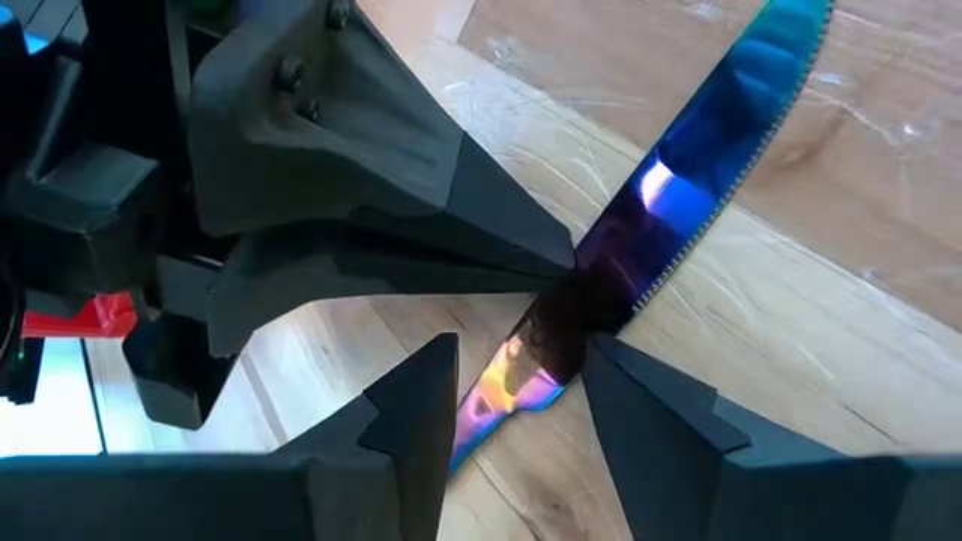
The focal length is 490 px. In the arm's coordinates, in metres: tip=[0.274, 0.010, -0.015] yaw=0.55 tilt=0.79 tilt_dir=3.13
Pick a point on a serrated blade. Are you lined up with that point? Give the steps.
Serrated blade: at (669, 202)
Spot straight below the gripper: (553, 350)
Gap right in the picture ≈ 0.027 m
Gap up in the picture ≈ 0.033 m
Picture right, in the arm's axes = (cos(yaw), sin(yaw)) = (cos(0.55), sin(0.55)) = (0.853, 0.523)
Picture up, in the arm's axes = (-sin(yaw), cos(yaw)) = (-0.523, 0.853)
Move = gap right × picture right + gap up × picture up = 0.027 × (0.853, 0.523) + 0.033 × (-0.523, 0.853) = (0.006, 0.042) m
Target = tip + move = (0.274, 0.010) + (0.006, 0.042) = (0.280, 0.052) m
Length of the move = √(0.006² + 0.042²) = 0.042 m
Lined up (within 0.02 m)? 0.042 ≥ 0.02, so no
